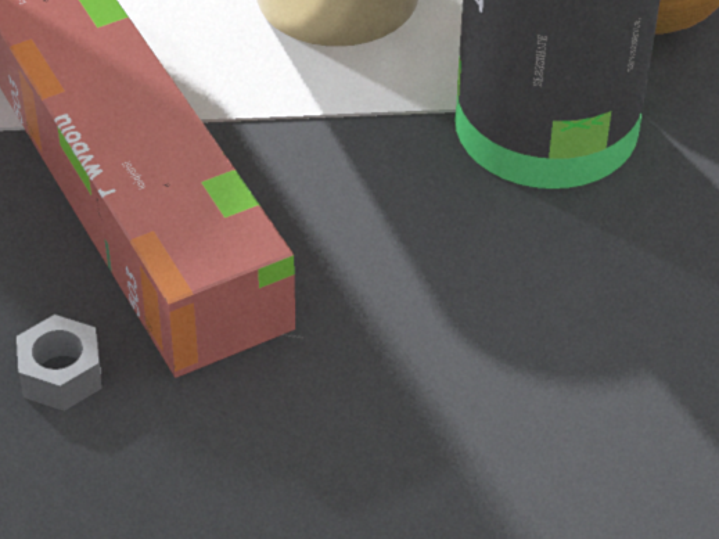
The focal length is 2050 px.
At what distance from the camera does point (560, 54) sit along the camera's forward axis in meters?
0.677

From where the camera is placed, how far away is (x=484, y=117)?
714 mm

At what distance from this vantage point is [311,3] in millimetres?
755

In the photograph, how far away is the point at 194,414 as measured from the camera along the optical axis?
660 millimetres

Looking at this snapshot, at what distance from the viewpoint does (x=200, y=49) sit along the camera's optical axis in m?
0.771

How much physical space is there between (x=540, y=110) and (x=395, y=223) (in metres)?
0.065

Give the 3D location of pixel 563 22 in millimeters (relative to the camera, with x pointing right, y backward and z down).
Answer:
(66, -667, -80)

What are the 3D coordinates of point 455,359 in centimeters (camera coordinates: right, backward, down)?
(3.1, -67.6, 3.0)

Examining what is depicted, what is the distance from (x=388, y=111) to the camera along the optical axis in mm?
750

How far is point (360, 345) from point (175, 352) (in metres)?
0.064

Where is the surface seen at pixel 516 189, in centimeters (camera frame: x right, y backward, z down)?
(5.5, -72.7, -2.8)

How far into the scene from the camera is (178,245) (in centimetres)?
65.4

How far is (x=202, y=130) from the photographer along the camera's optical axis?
27.09 inches

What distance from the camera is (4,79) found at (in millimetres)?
742
